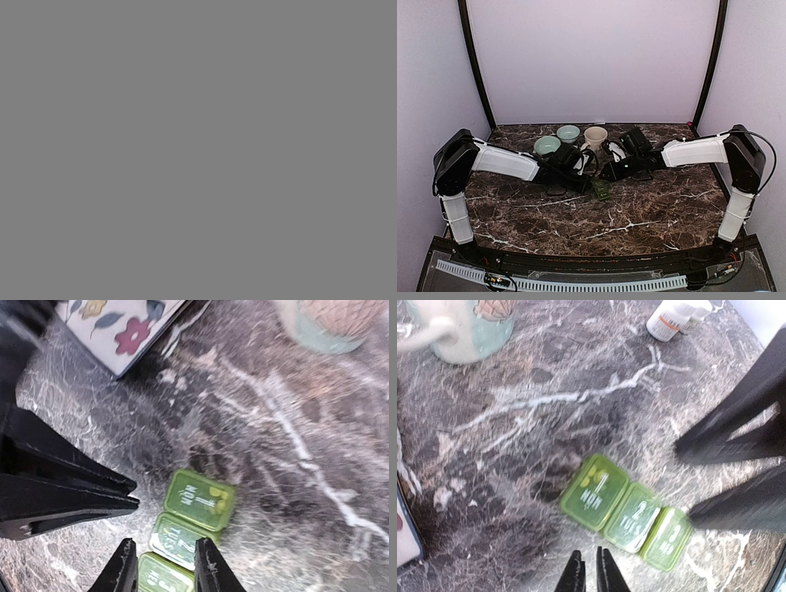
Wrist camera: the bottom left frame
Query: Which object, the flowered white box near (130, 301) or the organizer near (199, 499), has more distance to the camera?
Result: I think the flowered white box.
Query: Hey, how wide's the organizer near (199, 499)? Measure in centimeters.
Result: My estimate is 2.8 cm.
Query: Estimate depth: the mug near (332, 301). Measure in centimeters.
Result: It's 9.0 cm away.
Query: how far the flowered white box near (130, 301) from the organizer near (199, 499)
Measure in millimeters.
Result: 187 mm or so.
